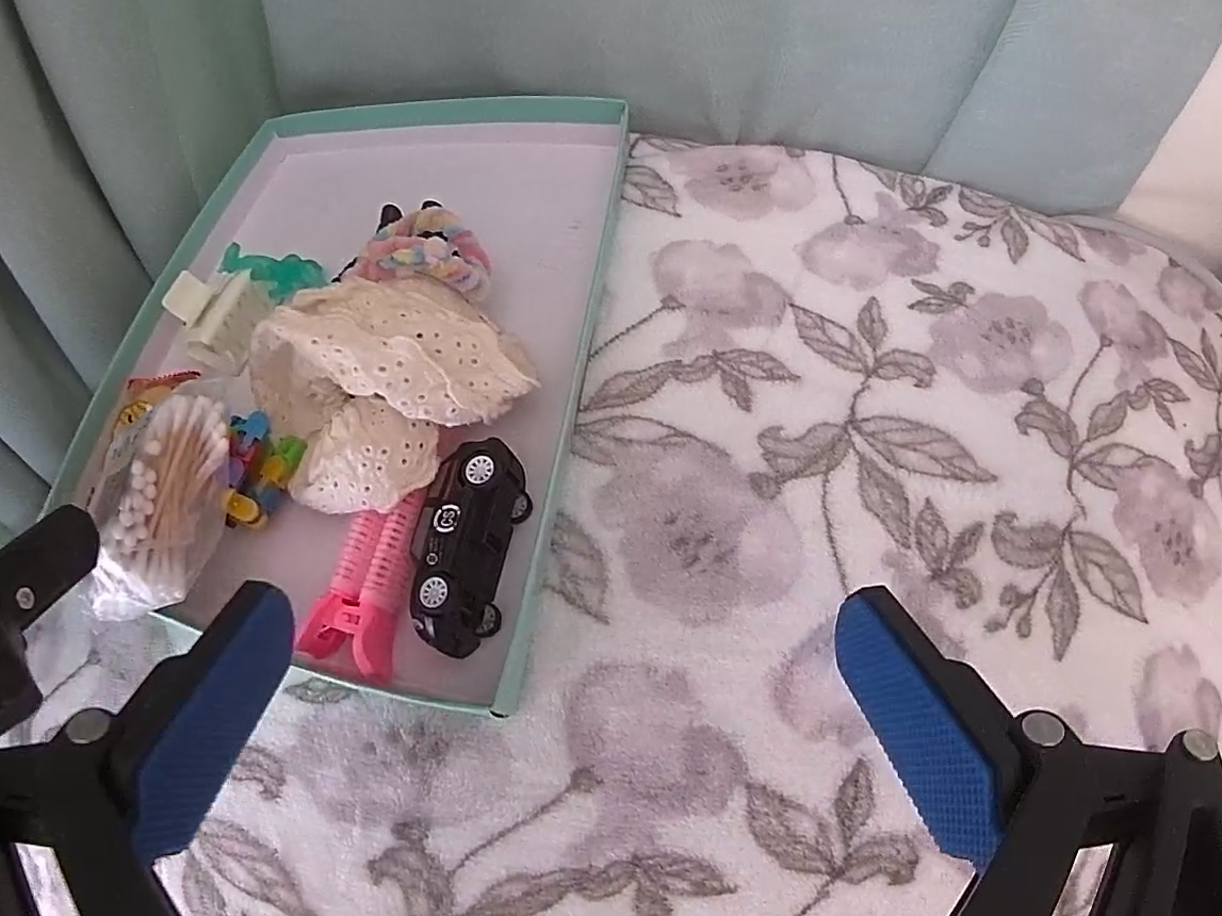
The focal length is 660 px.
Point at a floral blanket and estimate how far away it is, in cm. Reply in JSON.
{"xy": [970, 402], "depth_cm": 23.8}
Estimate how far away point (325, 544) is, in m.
0.240
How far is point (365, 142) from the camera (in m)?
0.366
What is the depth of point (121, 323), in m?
0.309
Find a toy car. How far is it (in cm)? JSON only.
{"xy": [478, 499], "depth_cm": 20.9}
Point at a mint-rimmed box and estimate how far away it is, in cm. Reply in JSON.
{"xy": [532, 172], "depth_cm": 33.6}
